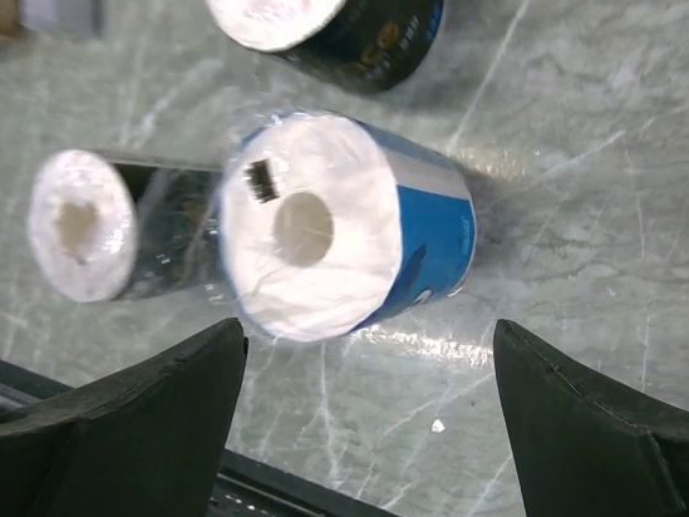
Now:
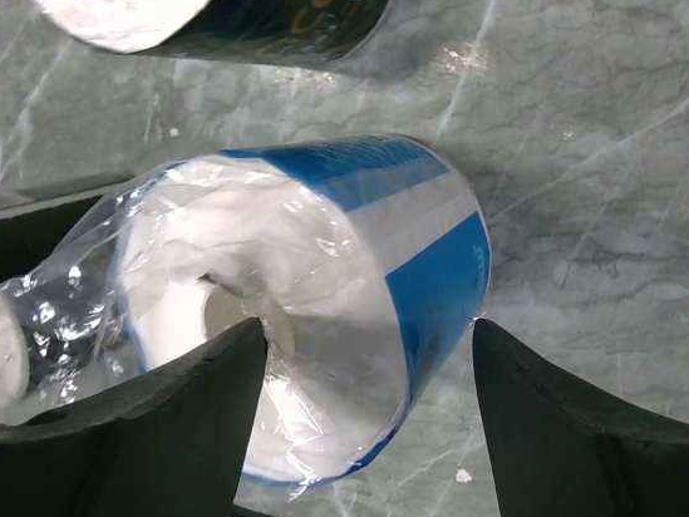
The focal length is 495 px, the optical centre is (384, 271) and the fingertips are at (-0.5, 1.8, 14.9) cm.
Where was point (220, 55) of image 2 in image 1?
[312, 68]
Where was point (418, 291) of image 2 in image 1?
[418, 215]
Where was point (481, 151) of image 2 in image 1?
[476, 162]
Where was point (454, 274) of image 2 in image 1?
[445, 228]
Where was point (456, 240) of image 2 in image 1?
[450, 205]
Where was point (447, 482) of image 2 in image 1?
[424, 432]
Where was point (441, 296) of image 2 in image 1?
[433, 237]
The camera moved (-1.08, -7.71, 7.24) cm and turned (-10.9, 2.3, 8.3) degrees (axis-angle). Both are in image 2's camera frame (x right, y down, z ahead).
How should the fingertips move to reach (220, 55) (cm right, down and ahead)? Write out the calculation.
Same point in image 1: (312, 68)
Lens distortion: small
Without the rotation = (312, 68) rotated by (10.9, -2.3, -8.3) degrees = (244, -39)
Disparity in y = -39 - 55 = -94 px
Pixels from centre = -39 - 271 = -310 px
Depth = (focal length * move down - pixels from centre * move ahead) / disparity = (495 * (-7.71) - (-310) * 7.24) / (-94) = (-3816.45 - (-2244.4)) / (-94) = -1572.05 / (-94) = 16.7 cm
Right of the camera = (x - centre x) * depth / focal length = (220 - 384) * 16.7 / 495 = -5.5 cm
Down from the camera = (y - centre y) * depth / focal length = (55 - 271) * 16.7 / 495 = -7.3 cm
Offset = (right, down, depth) - fingertips = (-5.5, -7.3, 16.7) - (-0.5, 1.8, 14.9) = (-5.0, -9.1, 1.8) cm
Would the fingertips close on that exact spot? no
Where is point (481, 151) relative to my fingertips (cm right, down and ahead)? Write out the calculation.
Same point in image 1: (476, 162)
Lens distortion: small
Without the rotation = (476, 162) rotated by (10.9, -2.3, -8.3) degrees = (436, 47)
Disparity in y = 47 - 151 = -104 px
Pixels from centre = 47 - 271 = -224 px
Depth = (focal length * move down - pixels from centre * move ahead) / disparity = (495 * (-7.71) - (-224) * 7.24) / (-104) = (-3816.45 - (-1621.76)) / (-104) = -2194.69 / (-104) = 21.1 cm
Right of the camera = (x - centre x) * depth / focal length = (481 - 384) * 21.1 / 495 = 4.1 cm
Down from the camera = (y - centre y) * depth / focal length = (151 - 271) * 21.1 / 495 = -5.1 cm
Offset = (right, down, depth) - fingertips = (4.1, -5.1, 21.1) - (-0.5, 1.8, 14.9) = (4.6, -6.9, 6.2) cm
Would the fingertips close on that exact spot? no
